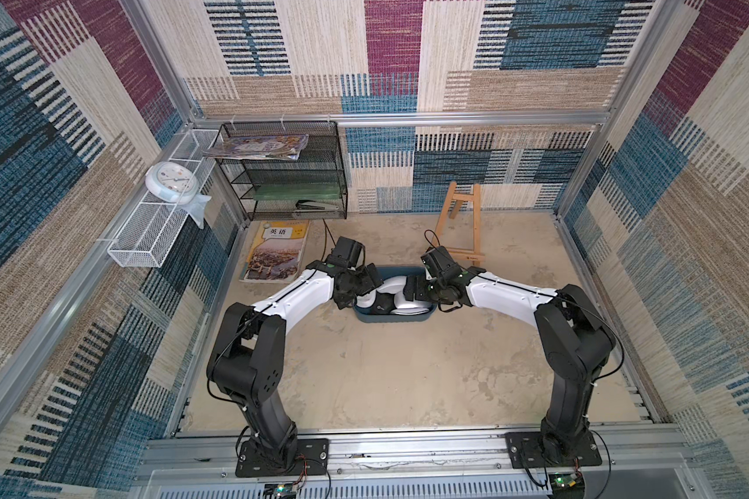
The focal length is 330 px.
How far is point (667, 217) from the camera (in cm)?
79.3
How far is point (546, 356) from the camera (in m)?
0.534
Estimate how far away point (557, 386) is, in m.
0.585
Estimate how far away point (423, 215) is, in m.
1.254
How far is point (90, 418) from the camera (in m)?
0.629
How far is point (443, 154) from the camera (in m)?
1.083
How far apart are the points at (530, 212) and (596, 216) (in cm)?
22.8
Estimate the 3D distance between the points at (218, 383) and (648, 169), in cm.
105.1
